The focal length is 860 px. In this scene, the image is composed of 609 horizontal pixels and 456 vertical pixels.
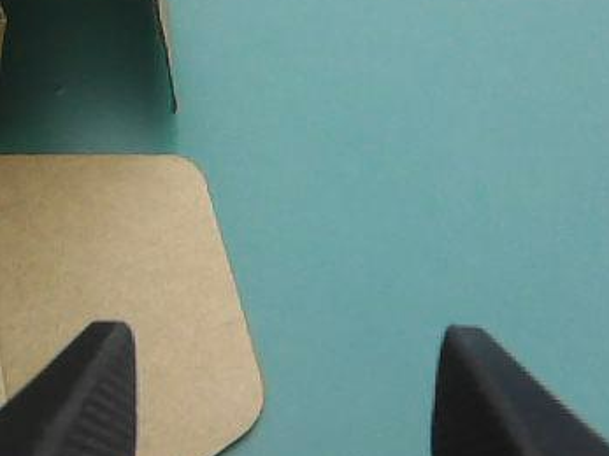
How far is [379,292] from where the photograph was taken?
38.0cm

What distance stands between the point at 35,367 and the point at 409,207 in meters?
0.175

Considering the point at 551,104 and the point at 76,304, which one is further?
the point at 551,104

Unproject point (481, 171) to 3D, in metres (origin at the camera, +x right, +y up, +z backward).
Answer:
(0.083, 0.027, -0.410)

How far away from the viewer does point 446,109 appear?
0.422m

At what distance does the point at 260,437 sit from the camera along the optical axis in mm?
351

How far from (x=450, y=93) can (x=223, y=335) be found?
0.542 ft

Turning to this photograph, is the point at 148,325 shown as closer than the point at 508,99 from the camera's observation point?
Yes

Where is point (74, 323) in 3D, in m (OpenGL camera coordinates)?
(-0.094, -0.039, -0.356)

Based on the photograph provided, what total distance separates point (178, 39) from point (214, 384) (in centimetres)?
17.2

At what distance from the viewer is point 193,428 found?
0.346m

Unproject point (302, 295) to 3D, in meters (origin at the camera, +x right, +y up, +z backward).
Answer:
(-0.001, -0.029, -0.376)

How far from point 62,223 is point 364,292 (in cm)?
13.4

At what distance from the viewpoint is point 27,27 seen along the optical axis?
1.361ft

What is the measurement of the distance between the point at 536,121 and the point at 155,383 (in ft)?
0.717

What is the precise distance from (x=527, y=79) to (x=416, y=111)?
61mm

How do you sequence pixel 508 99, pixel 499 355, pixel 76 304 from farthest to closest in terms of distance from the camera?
1. pixel 508 99
2. pixel 76 304
3. pixel 499 355

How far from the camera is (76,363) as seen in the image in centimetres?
10.4

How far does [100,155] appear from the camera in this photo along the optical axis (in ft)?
1.273

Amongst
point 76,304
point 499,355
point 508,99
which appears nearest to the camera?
point 499,355

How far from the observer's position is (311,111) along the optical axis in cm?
41.3

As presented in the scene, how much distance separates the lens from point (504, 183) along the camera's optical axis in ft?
1.339
